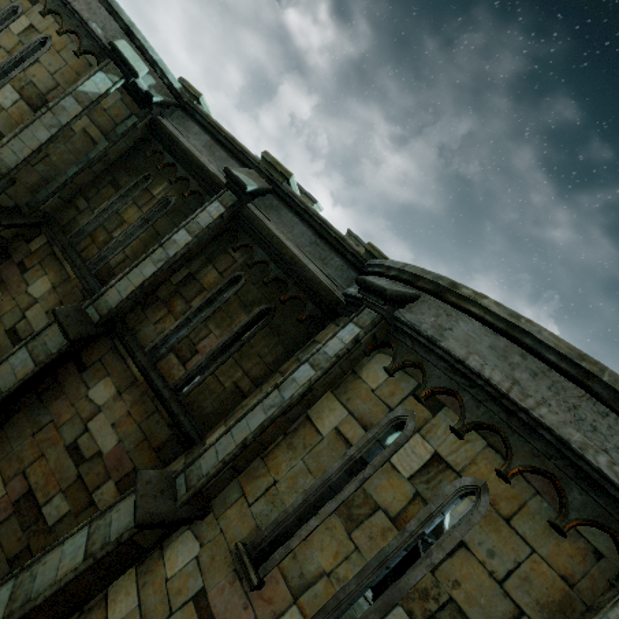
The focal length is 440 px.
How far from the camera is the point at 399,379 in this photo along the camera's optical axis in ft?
19.2

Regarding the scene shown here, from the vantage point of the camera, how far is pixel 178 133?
9995mm

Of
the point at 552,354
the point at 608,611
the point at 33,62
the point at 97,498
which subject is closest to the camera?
the point at 608,611

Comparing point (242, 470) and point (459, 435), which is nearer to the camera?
point (459, 435)

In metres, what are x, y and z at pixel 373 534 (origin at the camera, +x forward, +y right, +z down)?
(4.93, 0.65, 2.36)

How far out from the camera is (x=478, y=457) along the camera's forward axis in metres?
4.95

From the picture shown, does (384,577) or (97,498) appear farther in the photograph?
(97,498)

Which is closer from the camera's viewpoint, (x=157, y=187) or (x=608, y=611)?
(x=608, y=611)

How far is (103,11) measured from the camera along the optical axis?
9018 millimetres

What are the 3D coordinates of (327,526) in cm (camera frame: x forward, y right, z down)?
(514, 17, 240)

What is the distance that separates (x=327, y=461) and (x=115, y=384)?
501 cm

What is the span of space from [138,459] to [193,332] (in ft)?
8.24

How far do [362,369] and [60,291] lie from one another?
7.09m

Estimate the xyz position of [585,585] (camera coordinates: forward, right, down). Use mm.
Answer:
(4342, 2420, 2422)

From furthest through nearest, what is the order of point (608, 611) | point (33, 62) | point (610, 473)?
point (33, 62) → point (610, 473) → point (608, 611)

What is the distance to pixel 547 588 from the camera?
4391 millimetres

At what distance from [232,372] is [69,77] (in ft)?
25.6

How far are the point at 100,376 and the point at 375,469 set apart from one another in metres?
5.99

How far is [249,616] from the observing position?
4955 millimetres

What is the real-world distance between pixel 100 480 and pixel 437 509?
6.07 meters

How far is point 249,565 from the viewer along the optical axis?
16.8 ft

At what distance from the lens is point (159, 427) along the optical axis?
26.8 ft

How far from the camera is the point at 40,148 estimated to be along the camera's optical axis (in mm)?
9201
